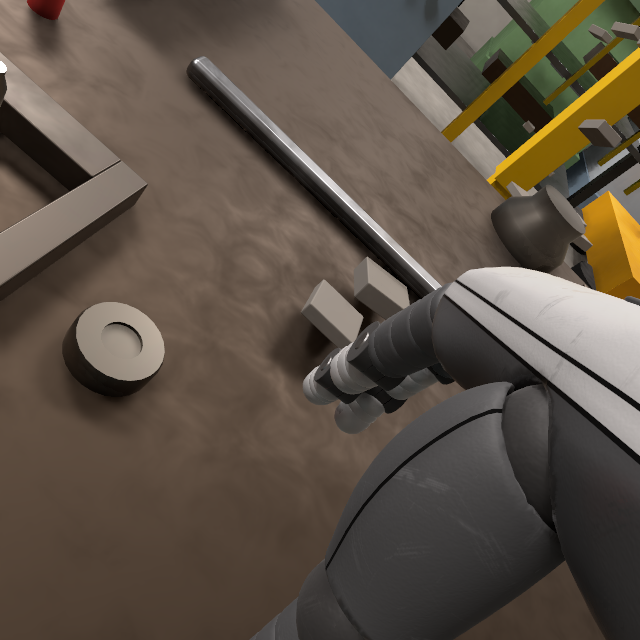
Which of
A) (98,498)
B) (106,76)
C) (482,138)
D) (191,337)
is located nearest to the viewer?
(98,498)

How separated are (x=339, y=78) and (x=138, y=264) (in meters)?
0.800

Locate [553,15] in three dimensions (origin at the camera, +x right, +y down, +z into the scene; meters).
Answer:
(2.130, -2.778, 5.171)

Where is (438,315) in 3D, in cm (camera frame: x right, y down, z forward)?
(2.6, -0.1, 12.6)

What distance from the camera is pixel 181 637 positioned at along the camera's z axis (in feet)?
1.331

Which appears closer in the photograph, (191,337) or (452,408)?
(452,408)

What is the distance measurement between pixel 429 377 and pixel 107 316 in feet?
1.178

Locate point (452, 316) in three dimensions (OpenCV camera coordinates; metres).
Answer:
(0.028, -0.001, 0.120)

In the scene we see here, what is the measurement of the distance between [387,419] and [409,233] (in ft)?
1.400

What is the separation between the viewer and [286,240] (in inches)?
29.58

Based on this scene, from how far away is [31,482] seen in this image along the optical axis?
1.302 feet

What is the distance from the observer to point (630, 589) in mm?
60

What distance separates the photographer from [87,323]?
18.19 inches

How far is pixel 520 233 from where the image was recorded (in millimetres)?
1266

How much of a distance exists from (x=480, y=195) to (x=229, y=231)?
2.867 feet

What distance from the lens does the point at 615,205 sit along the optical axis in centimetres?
499.2

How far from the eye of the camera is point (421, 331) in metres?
0.147

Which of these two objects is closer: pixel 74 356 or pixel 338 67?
pixel 74 356

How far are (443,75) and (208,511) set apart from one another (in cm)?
340.9

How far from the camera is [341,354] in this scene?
186 millimetres

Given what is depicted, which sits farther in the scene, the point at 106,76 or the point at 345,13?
the point at 345,13

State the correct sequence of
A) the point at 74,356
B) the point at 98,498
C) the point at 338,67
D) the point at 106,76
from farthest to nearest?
the point at 338,67 → the point at 106,76 → the point at 74,356 → the point at 98,498

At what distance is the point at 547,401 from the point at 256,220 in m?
0.675
